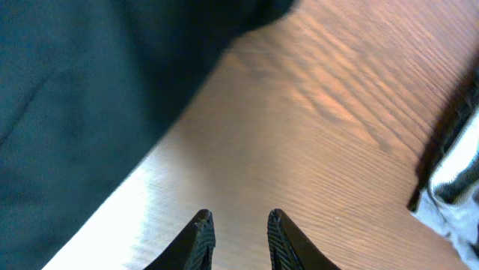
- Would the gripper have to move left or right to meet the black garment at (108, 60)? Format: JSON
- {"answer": "left"}
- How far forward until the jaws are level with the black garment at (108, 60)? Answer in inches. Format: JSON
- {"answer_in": 3.2}
